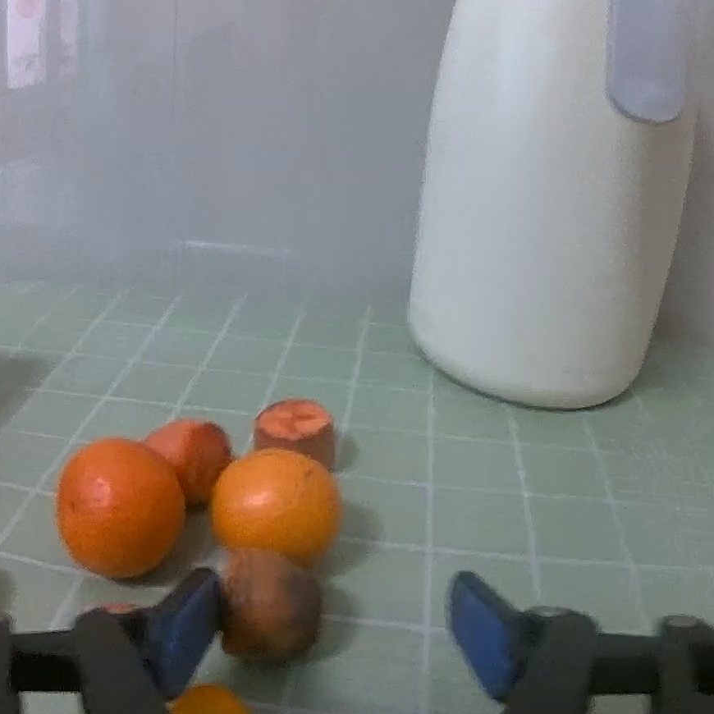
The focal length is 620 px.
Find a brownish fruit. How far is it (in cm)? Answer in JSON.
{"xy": [272, 602], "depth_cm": 14.7}
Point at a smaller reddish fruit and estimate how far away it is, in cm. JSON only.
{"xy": [190, 446], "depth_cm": 19.6}
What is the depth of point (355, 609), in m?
0.180
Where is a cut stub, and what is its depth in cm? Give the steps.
Position in the image: (294, 432)
Opposite edges: (256, 418), (336, 437)
Size in the image = sqrt((336 - 256)^2 + (437 - 418)^2) = 82 px
Physical size: about 3.0 cm
Distance = focal length * physical size / size in the image = 620 * 3.0 / 82 = 22.7 cm
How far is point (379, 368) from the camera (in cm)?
29.8
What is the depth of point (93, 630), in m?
0.087
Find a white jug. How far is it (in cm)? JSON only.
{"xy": [549, 194], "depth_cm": 22.0}
